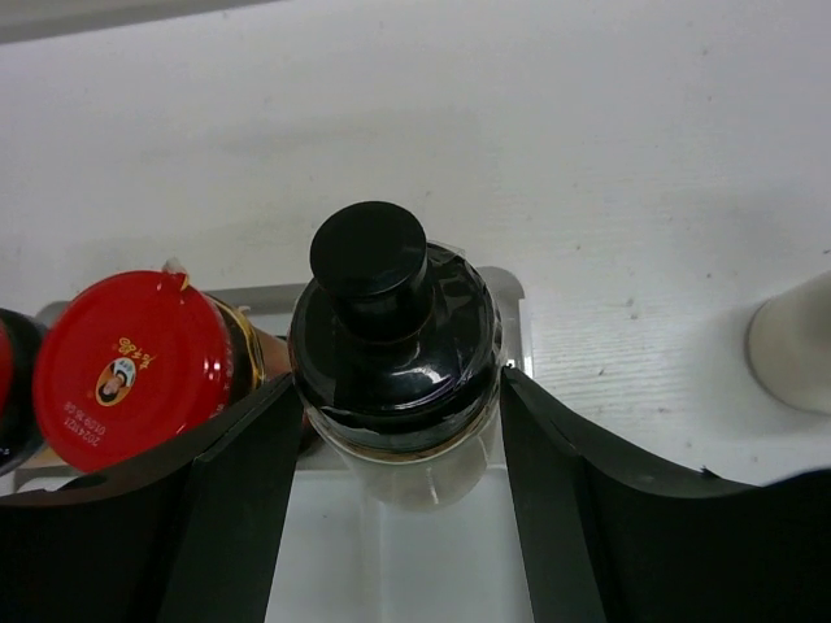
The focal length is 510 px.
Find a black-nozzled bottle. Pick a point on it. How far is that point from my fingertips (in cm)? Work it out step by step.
Where the fingertips would meet: pixel (400, 382), depth ≈ 14.9 cm
Black-nozzled bottle: pixel (396, 334), depth ≈ 11.8 cm
Forward = object depth − fingertip depth = 11.8 − 14.9 = -3.1 cm
Right of the fingertips ≈ 0.0 cm
Down from the fingertips ≈ -1.5 cm
Distance = √(forward² + right² + down²) = √((-3.1)² + 0.0² + (-1.5)²) = 3.4 cm
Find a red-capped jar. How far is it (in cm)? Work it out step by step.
Pixel: (21, 334)
Opposite edges: (22, 316), (22, 461)
Span in pixels = 461 − 316 = 145 px
Real span ≈ 5.5 cm
Depth = focal length × real span / span in pixels = 510 × 5.5 / 145 = 19.3 cm
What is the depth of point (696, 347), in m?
0.269
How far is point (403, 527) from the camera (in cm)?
26.3
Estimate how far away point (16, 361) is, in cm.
17.5
